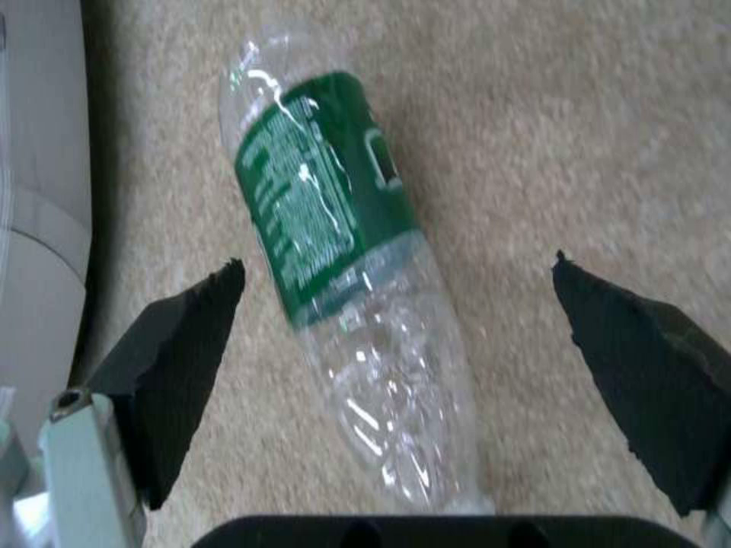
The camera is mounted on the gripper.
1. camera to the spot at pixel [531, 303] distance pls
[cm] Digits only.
14.4
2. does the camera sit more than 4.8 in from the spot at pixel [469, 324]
yes
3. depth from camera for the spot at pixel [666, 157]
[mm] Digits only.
120
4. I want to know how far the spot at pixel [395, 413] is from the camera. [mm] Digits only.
127
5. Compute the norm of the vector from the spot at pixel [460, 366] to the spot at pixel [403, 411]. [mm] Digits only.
24
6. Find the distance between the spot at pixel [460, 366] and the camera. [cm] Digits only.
13.3
